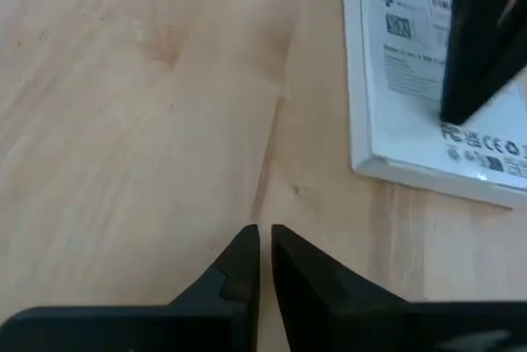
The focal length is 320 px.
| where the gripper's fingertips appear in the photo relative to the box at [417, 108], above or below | below |
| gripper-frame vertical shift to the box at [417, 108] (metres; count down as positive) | -0.039 |
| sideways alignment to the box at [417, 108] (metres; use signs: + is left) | -0.066 |
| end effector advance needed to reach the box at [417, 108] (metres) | 0.036 |
